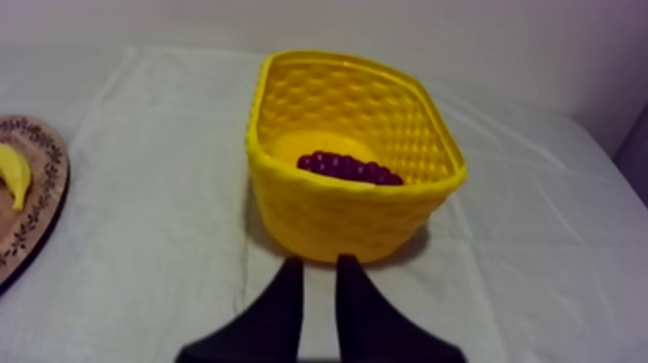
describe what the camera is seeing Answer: A yellow woven-textured basket with a bunch of dark red-purple grapes inside sits on a white-covered table, with part of a brown patterned plate holding a yellow banana at the left edge and dark gripper fingers at the bottom.
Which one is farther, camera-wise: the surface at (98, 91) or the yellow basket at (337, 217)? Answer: surface at (98, 91)
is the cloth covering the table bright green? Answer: No, the table covering is white or pale grey.
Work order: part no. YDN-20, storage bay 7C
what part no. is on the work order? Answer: The part number is YDN-20.
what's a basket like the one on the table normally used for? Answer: It's normally used for holding or carrying small items such as fruit.
